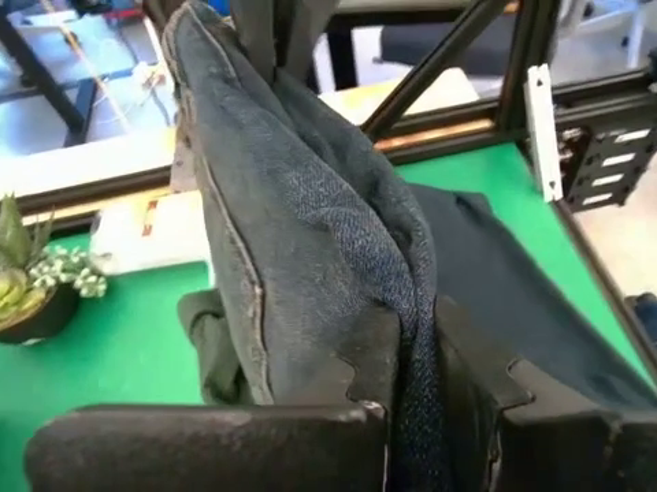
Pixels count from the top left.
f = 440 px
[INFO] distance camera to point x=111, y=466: 1.5 in.
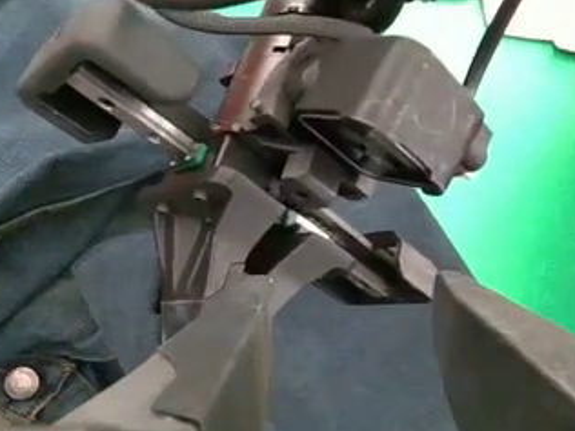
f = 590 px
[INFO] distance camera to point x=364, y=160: 7.6 in.
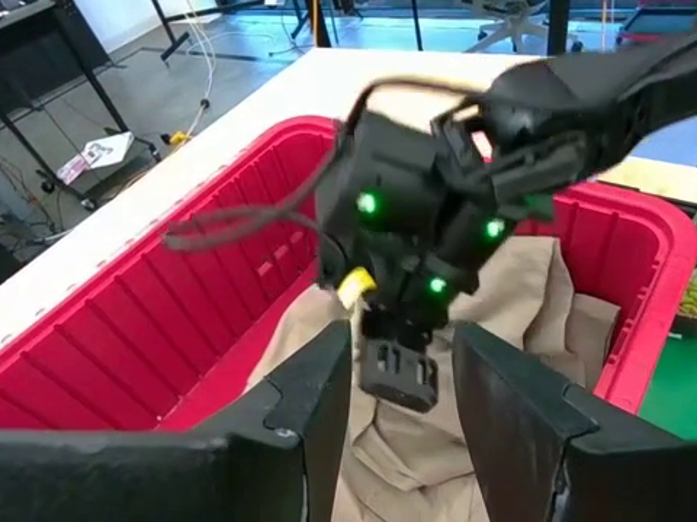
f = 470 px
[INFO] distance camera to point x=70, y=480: 1.4 in.
